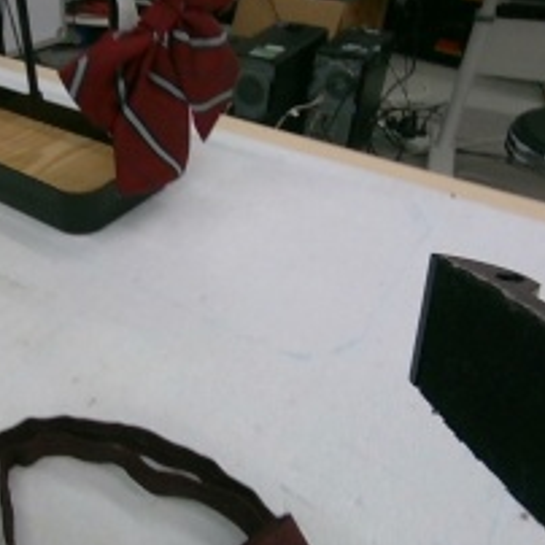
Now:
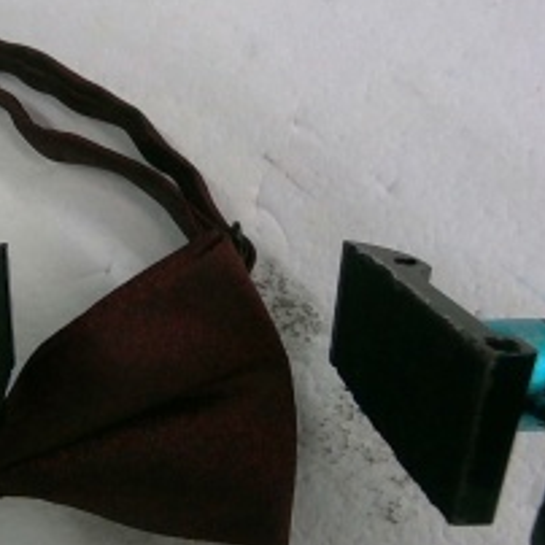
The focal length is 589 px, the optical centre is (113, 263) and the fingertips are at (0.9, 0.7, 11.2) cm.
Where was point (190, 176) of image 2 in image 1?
[249, 493]
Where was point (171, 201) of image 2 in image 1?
[239, 509]
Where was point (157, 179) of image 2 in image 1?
[229, 497]
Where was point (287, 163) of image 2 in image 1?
[296, 489]
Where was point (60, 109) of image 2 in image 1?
[157, 463]
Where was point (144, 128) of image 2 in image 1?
[215, 469]
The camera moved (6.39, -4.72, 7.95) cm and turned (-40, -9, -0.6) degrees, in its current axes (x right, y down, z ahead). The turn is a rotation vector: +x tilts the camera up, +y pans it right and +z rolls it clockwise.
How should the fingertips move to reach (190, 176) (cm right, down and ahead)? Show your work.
Match in image 1: (249, 493)
Lens distortion: small
Without the rotation = (249, 493) rotated by (40, 9, 0.6) degrees = (351, 66)
Parallax in x = 351 - 190 = 161 px
Pixels from centre = 351 - 113 = 238 px
Depth = (focal length * move right - pixels from centre * move ahead) / parallax = (589 * 6.39 - 238 * 7.95) / 161 = (3763.71 - 1892.1) / 161 = 1871.61 / 161 = 11.6 cm
Right of the camera = (x - centre x) * depth / focal length = (190 - 113) * 11.6 / 589 = 1.5 cm
Down from the camera = (y - centre y) * depth / focal length = (176 - 263) * 11.6 / 589 = -1.7 cm
Offset = (right, down, depth) - fingertips = (1.5, -1.7, 11.6) - (0.9, 0.7, 11.2) = (0.6, -2.4, 0.4) cm
Between the fingers? no
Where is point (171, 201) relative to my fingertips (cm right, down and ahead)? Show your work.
Match in image 1: (239, 509)
Lens distortion: small
Without the rotation = (239, 509) rotated by (40, 9, 0.6) degrees = (337, 81)
Parallax in x = 337 - 171 = 166 px
Pixels from centre = 337 - 113 = 224 px
Depth = (focal length * move right - pixels from centre * move ahead) / parallax = (589 * 6.39 - 224 * 7.95) / 166 = (3763.71 - 1780.8) / 166 = 1982.91 / 166 = 11.9 cm
Right of the camera = (x - centre x) * depth / focal length = (171 - 113) * 11.9 / 589 = 1.2 cm
Down from the camera = (y - centre y) * depth / focal length = (201 - 263) * 11.9 / 589 = -1.3 cm
Offset = (right, down, depth) - fingertips = (1.2, -1.3, 11.9) - (0.9, 0.7, 11.2) = (0.3, -2.0, 0.7) cm
Between the fingers? maybe
